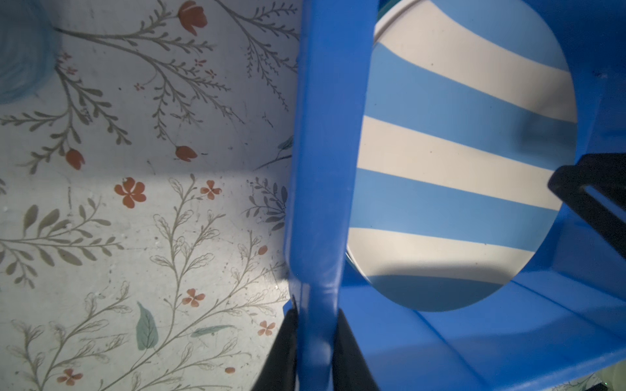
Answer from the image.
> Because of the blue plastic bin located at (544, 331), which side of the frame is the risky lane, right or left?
Right.
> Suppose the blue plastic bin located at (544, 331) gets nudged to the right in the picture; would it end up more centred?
No.
